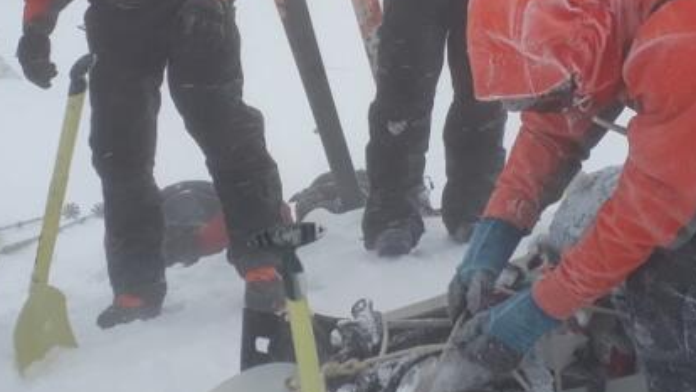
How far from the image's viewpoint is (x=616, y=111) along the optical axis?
2.60 m

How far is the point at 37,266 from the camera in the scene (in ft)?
12.9

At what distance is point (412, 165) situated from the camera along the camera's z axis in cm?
480

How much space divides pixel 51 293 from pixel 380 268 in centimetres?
149

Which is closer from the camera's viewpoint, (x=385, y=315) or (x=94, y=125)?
(x=385, y=315)

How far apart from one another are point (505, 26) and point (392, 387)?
1068 millimetres

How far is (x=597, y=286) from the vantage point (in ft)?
7.91

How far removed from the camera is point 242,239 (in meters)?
4.28

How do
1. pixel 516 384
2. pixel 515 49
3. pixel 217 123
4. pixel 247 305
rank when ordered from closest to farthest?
pixel 515 49
pixel 516 384
pixel 247 305
pixel 217 123

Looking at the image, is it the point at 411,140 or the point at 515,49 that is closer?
the point at 515,49

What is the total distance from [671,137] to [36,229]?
19.6 ft

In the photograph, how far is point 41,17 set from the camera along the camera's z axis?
413cm

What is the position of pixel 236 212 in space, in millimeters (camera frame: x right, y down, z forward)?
(-457, 67, 4256)

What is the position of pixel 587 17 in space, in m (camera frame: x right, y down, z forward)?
(0.52, -0.39, 2.25)

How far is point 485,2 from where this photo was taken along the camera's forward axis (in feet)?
7.44

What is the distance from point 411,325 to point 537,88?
3.54 ft

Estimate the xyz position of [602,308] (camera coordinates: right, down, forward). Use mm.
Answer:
(710, 312, 2942)

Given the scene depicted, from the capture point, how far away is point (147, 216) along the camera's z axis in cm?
435

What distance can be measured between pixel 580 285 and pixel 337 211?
380cm

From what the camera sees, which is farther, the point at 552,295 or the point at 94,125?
the point at 94,125

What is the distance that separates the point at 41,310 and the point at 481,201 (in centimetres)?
202

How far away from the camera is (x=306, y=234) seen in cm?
224

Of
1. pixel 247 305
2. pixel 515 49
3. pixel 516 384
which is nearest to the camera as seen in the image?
pixel 515 49
